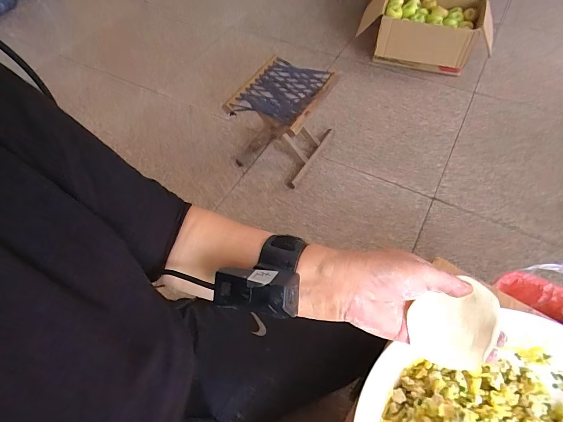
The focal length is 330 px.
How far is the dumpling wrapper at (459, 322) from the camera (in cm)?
30.0
